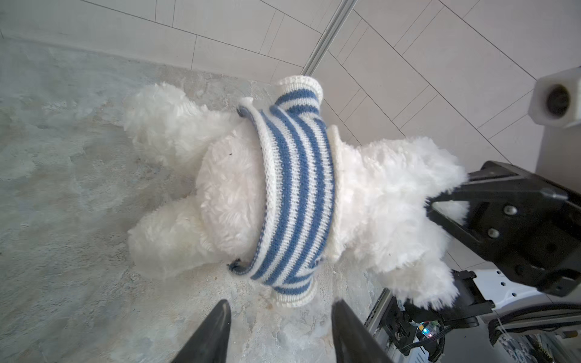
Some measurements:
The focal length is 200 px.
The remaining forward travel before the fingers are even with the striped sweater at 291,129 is 6.8cm.
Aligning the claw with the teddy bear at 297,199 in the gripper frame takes 1.1cm to the right and 3.3cm up.
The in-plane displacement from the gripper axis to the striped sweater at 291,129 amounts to 0.9cm to the right and 6.4cm up.
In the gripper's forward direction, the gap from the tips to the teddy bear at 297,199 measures 3.9cm.
